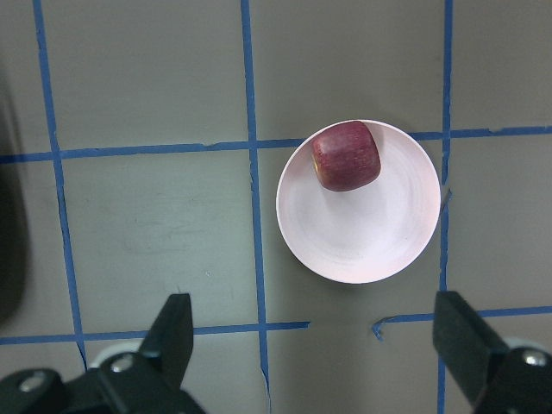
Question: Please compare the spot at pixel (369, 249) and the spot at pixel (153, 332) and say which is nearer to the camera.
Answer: spot at pixel (153, 332)

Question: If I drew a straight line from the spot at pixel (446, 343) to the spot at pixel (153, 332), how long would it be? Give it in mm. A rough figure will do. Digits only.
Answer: 94

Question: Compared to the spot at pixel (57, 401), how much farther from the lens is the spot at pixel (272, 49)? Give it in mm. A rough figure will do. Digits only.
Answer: 384

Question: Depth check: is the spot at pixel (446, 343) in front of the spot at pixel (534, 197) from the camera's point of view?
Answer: Yes.

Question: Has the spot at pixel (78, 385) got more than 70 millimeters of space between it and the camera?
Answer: Yes.

